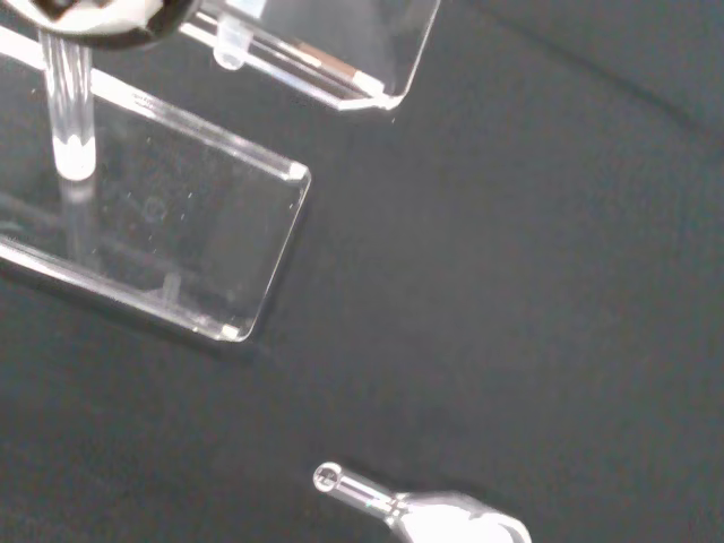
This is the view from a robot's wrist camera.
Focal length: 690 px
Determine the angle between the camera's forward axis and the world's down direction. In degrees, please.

27

